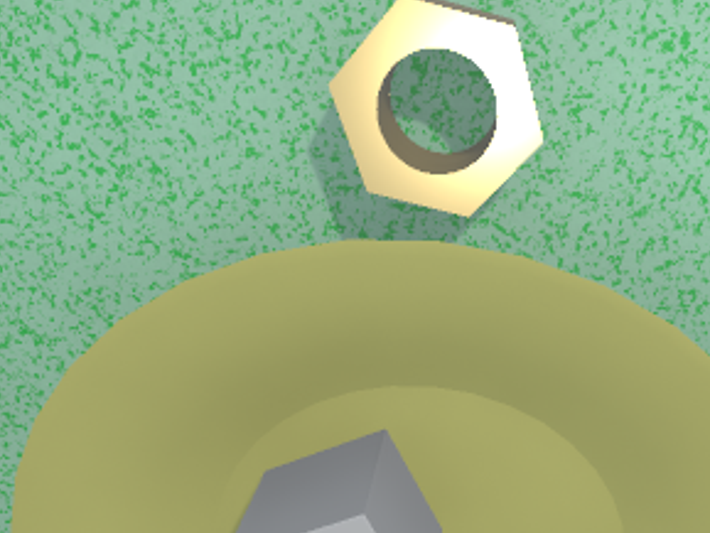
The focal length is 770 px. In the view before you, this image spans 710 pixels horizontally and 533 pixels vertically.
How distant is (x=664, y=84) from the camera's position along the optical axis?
14.2cm

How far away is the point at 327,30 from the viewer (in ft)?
0.494

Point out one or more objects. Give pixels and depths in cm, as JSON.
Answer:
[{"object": "nut", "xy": [394, 148], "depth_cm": 14.1}, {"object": "plate", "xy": [529, 477], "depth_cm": 17.2}]

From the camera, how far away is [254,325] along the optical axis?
0.513 ft

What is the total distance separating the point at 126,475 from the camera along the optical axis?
0.585ft

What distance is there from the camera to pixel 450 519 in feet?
0.589

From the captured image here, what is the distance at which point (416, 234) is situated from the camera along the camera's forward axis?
0.161 m

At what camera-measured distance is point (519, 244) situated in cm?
15.7
